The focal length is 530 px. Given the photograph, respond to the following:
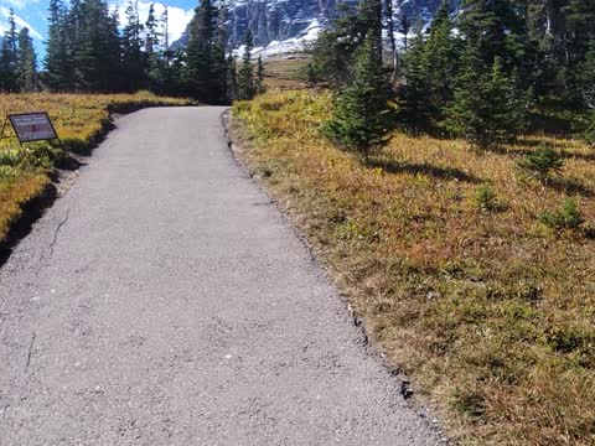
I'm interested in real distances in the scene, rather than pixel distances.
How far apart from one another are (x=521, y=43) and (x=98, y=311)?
29535 mm

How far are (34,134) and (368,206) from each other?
10794mm

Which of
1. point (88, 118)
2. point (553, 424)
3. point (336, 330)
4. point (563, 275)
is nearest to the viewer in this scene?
point (553, 424)

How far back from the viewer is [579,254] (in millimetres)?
9011

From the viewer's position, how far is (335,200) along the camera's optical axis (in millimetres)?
10807

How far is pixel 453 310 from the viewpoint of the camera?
255 inches

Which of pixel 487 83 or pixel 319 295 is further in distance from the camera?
pixel 487 83

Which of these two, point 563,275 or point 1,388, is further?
point 563,275

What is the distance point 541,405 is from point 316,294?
3.26 metres

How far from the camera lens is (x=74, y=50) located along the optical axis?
196 ft

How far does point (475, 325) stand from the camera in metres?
6.16

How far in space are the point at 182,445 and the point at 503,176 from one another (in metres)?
13.1

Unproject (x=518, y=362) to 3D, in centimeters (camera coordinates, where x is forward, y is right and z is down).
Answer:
(539, 227, 143)

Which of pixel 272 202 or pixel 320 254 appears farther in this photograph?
pixel 272 202

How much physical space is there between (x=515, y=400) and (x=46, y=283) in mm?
6252

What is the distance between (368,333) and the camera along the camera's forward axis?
6216 millimetres

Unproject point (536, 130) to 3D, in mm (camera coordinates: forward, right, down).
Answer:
(27920, 12664, -4899)

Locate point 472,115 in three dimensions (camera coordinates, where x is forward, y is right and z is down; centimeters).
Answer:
(2000, 666, -407)

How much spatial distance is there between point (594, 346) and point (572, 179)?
38.0 ft

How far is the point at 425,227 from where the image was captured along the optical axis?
9.61 m

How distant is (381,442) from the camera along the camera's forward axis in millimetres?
4460

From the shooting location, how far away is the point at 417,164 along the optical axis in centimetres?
1555

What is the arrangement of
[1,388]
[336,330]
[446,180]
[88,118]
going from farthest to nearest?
[88,118], [446,180], [336,330], [1,388]
